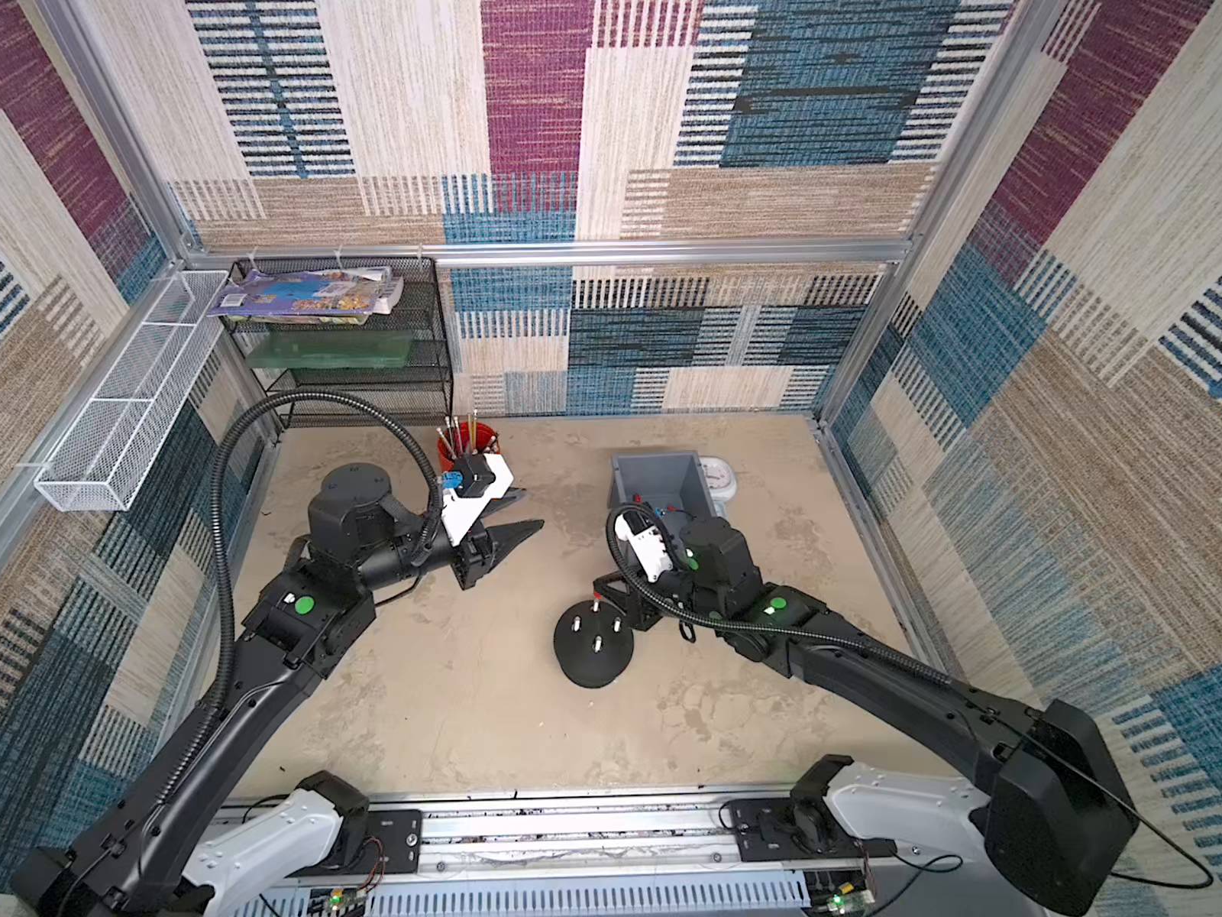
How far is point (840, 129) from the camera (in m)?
0.830
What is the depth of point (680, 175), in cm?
87.9
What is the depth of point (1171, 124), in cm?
58.7
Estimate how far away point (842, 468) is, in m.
1.202
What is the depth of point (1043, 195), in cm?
73.6
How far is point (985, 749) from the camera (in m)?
0.434
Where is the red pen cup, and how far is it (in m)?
(466, 440), 1.022 m
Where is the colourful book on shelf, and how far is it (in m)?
(350, 296), 0.831 m
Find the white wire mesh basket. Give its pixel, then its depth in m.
(92, 468), 0.705 m
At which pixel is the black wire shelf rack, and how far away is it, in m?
(379, 366), 0.957 m
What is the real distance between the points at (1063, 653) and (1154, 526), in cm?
20.2
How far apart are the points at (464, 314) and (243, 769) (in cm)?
83.3
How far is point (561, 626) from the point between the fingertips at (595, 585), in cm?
10.8
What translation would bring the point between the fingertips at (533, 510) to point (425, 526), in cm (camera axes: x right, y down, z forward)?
-10.4, 1.2, -6.9
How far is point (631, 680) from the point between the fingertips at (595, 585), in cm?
19.3
